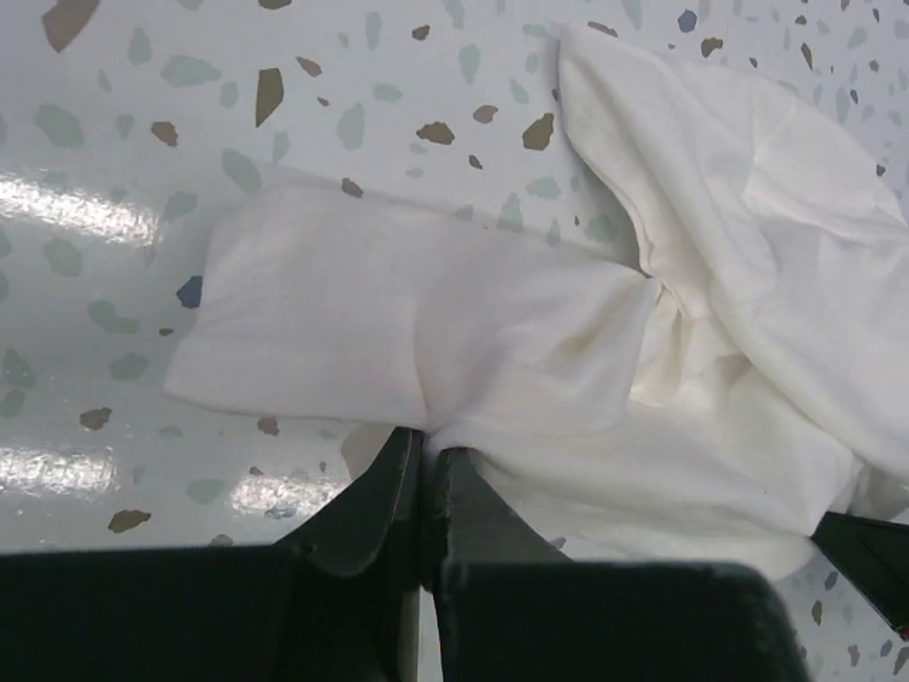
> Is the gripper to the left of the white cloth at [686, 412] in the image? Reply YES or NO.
YES
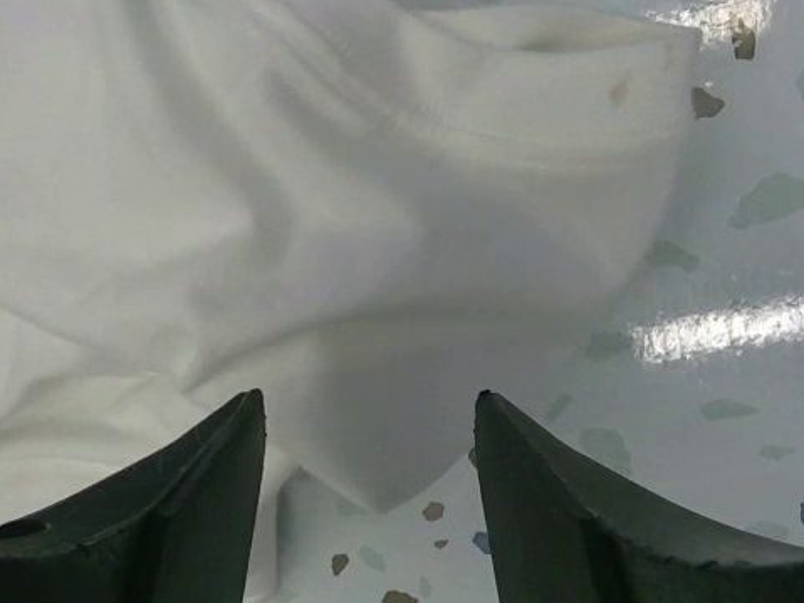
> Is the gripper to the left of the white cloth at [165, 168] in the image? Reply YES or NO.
NO
